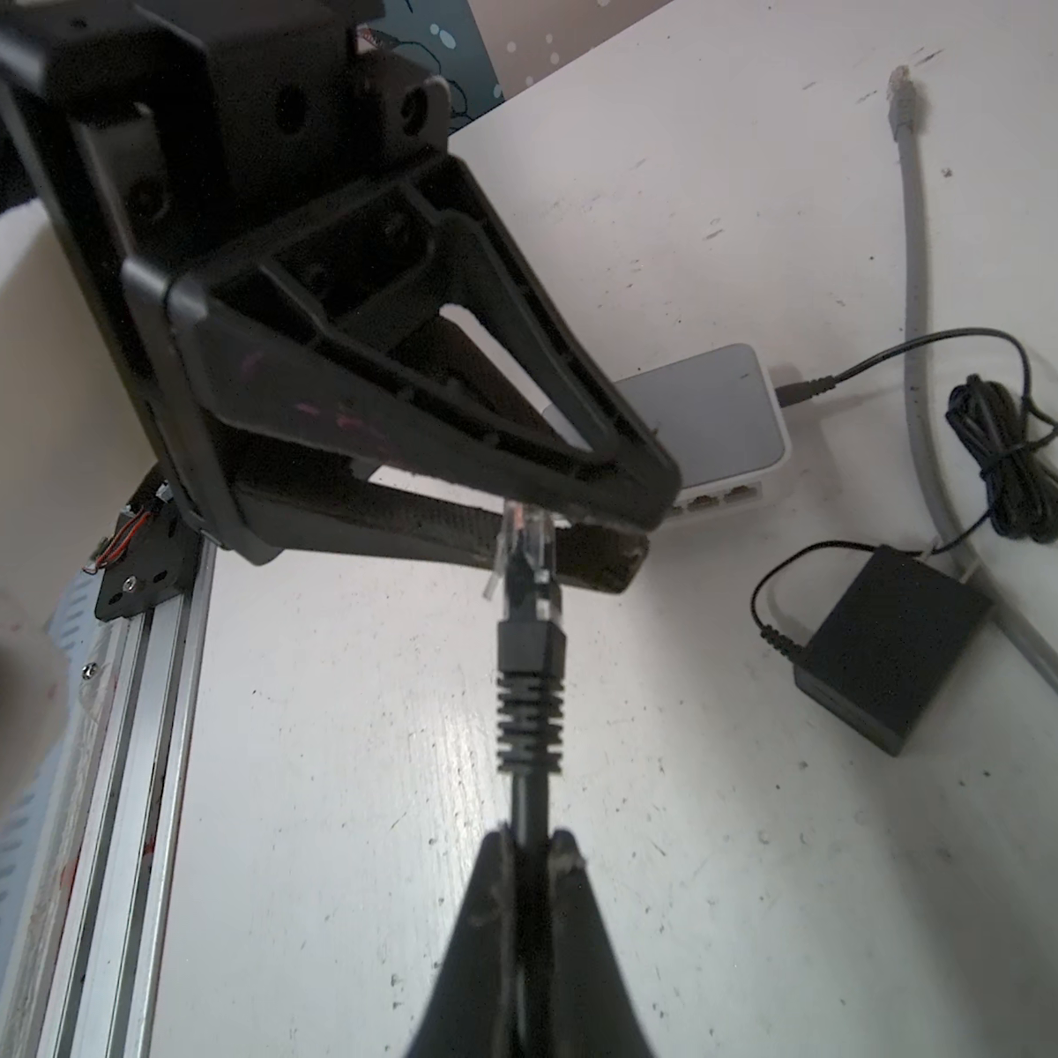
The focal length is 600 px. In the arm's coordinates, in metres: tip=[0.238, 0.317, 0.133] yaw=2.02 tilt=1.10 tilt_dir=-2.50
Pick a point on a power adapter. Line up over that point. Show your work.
Power adapter: at (875, 663)
Going straight down, the gripper lands at: (655, 905)
Error right in the picture ≈ 0.077 m
Error up in the picture ≈ 0.055 m
Picture right, in the arm's axes = (cos(yaw), sin(yaw)) = (cos(2.02), sin(2.02)) = (-0.434, 0.901)
Picture up, in the arm's axes = (-sin(yaw), cos(yaw)) = (-0.901, -0.434)
Move = error right * picture right + error up * picture up = 0.077 * (-0.434, 0.901) + 0.055 * (-0.901, -0.434) = (-0.083, 0.046) m
Target = tip + move = (0.238, 0.317) + (-0.083, 0.046) = (0.155, 0.363) m
Length of the move = sqrt((-0.083)^2 + 0.046^2) = 0.095 m
Lined up already (within 0.02 m)? 0.095 >= 0.02, so no
